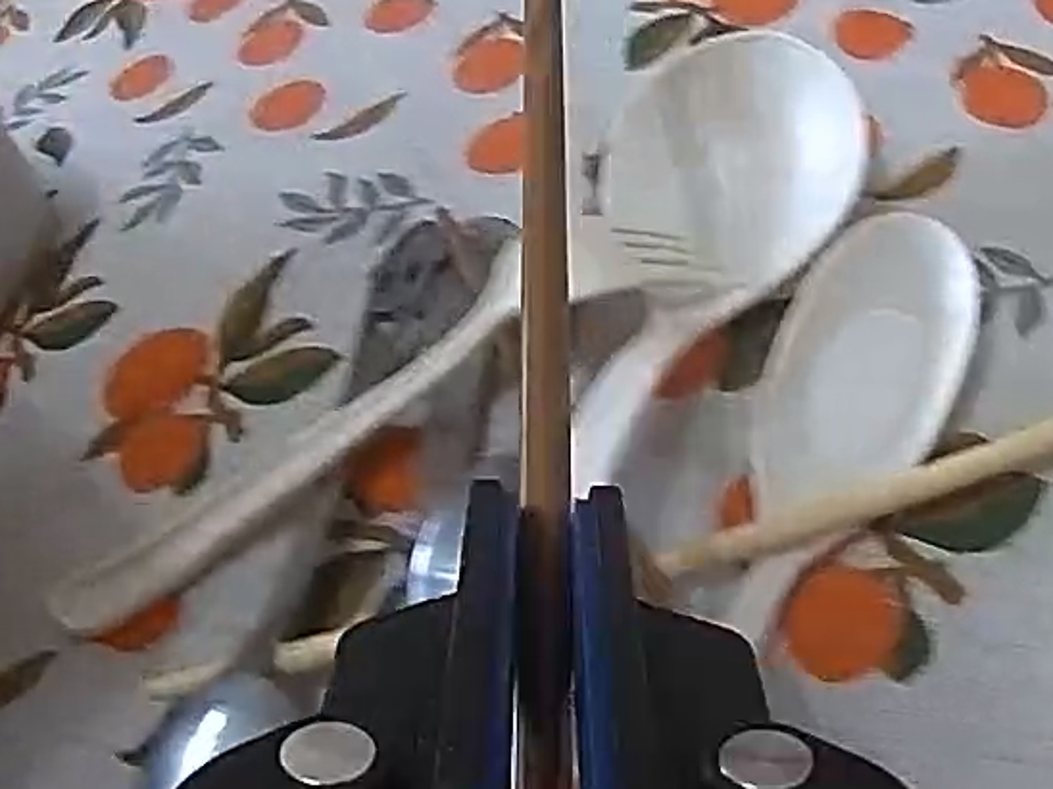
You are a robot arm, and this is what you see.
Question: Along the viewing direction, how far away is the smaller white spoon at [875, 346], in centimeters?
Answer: 20.0 centimeters

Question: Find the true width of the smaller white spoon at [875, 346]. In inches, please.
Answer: 1.3 inches

